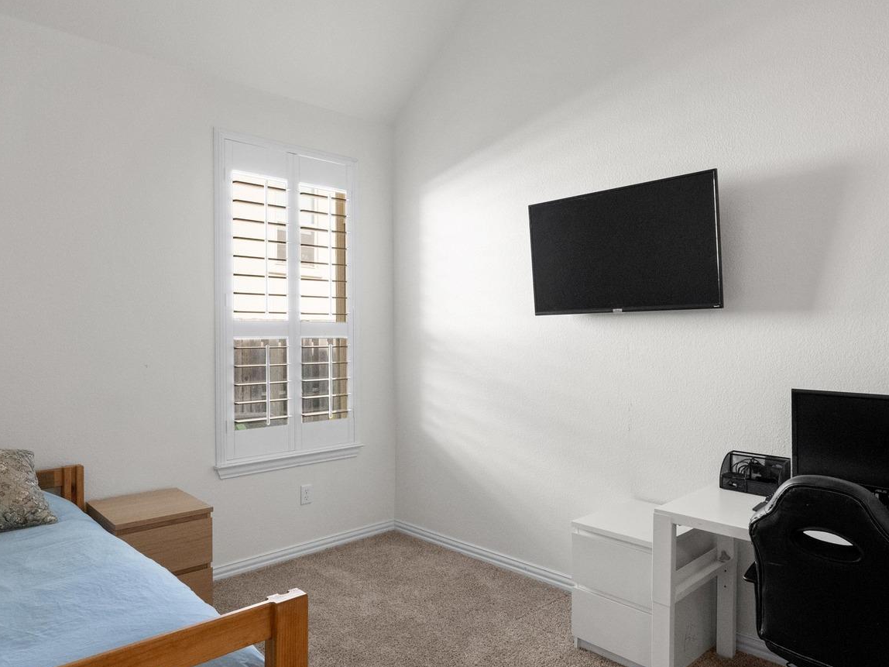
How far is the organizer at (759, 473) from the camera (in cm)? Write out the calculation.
Edges: (721, 467), (790, 477)
Physical size ≈ 27.6 cm
Size in pixels = √((790 − 721)² + (477 − 467)²) = 70 px
Focal length ≈ 620 px
Depth = focal length × physical size / size in pixels = 620 × 27.6 / 70 = 244.5 cm
